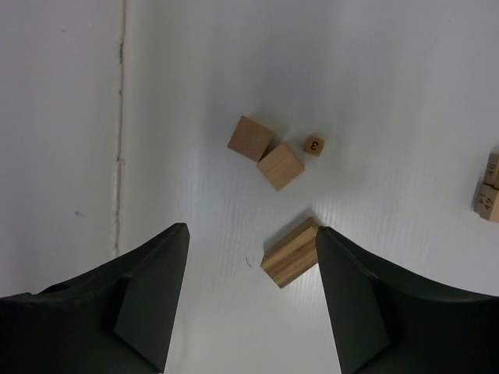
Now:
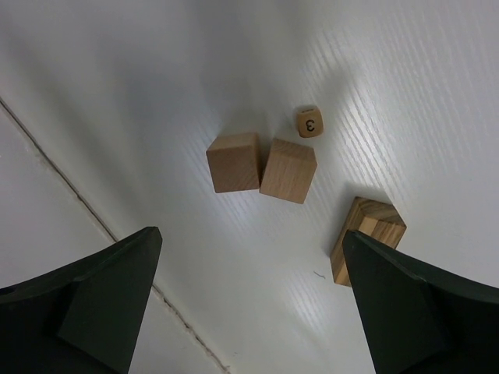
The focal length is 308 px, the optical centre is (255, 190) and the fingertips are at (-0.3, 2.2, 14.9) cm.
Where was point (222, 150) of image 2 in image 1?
[252, 121]
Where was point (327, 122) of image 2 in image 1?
[324, 154]
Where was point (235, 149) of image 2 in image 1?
[261, 127]
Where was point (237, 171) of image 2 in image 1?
[252, 141]
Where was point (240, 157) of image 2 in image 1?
[260, 133]
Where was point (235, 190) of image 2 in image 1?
[241, 153]
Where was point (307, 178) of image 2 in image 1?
[292, 175]
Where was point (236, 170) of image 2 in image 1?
[251, 140]
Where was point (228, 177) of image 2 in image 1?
[243, 141]
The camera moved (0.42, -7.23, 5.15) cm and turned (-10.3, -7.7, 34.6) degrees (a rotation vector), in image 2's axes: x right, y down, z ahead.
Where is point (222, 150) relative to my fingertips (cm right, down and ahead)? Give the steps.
Same point in image 1: (252, 121)
Lens distortion: small
Corrected for the turn = (252, 121) rotated by (10.3, 7.7, -34.6) degrees = (234, 66)
Disparity in y = 66 - 150 = -84 px
Pixels from centre = 66 - 190 = -124 px
Depth = (focal length × move down - pixels from centre × move ahead) / disparity = (308 × (-7.23) - (-124) × 5.15) / (-84) = (-2226.84 - (-638.6)) / (-84) = -1588.24 / (-84) = 18.9 cm
Right of the camera = (x - centre x) × depth / focal length = (222 - 255) × 18.9 / 308 = -2.0 cm
Down from the camera = (y - centre y) × depth / focal length = (150 - 190) × 18.9 / 308 = -2.5 cm
Offset = (right, down, depth) - fingertips = (-2.0, -2.5, 18.9) - (-0.3, 2.2, 14.9) = (-1.7, -4.7, 4.0) cm
If I closed now, would that point be between the fingertips? no
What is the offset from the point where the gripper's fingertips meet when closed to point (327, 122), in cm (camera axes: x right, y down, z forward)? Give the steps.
Same point in image 1: (324, 154)
Lens distortion: small
Corrected for the turn = (324, 154) rotated by (10.3, 7.7, -34.6) degrees = (318, 48)
Disparity in y = 48 - 122 = -74 px
Pixels from centre = 48 - 190 = -142 px
Depth = (focal length × move down - pixels from centre × move ahead) / disparity = (308 × (-7.23) - (-142) × 5.15) / (-74) = (-2226.84 - (-731.3)) / (-74) = -1495.54 / (-74) = 20.2 cm
Right of the camera = (x - centre x) × depth / focal length = (327 - 255) × 20.2 / 308 = 4.7 cm
Down from the camera = (y - centre y) × depth / focal length = (122 - 190) × 20.2 / 308 = -4.5 cm
Offset = (right, down, depth) - fingertips = (4.7, -4.5, 20.2) - (-0.3, 2.2, 14.9) = (5.0, -6.7, 5.3) cm
If I closed now, would that point be between the fingertips? no
